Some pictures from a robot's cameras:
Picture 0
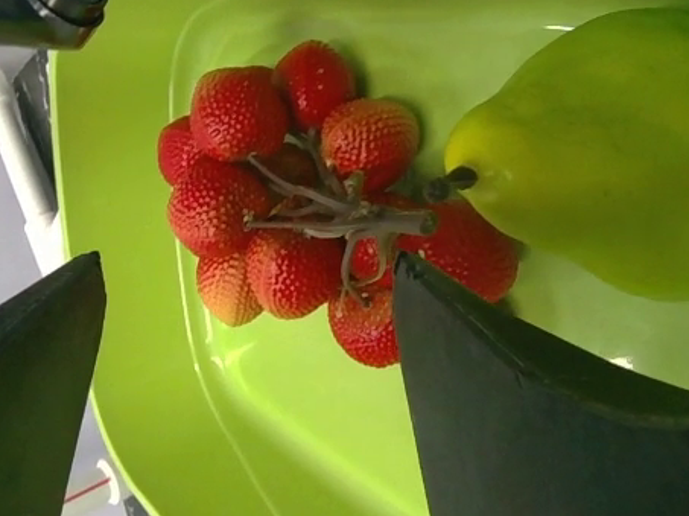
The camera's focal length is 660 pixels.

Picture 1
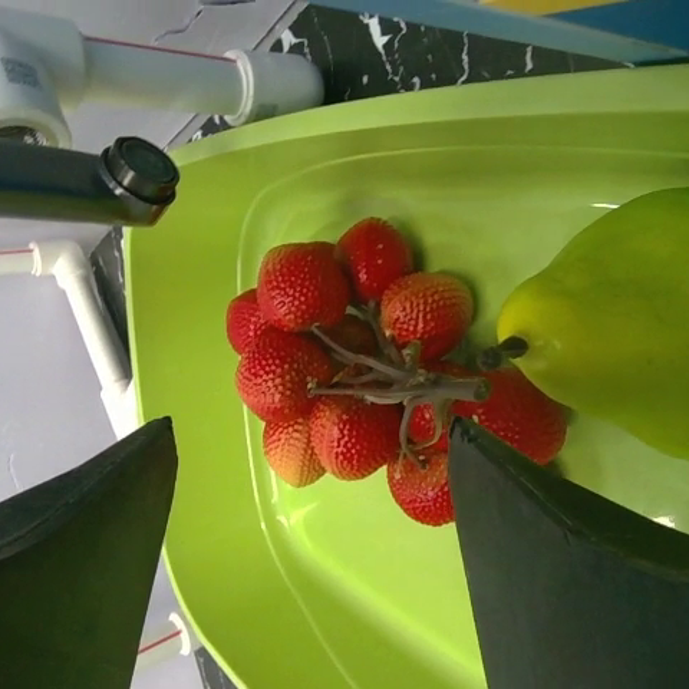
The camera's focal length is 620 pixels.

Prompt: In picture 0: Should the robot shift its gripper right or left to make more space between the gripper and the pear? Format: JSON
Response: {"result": "left"}

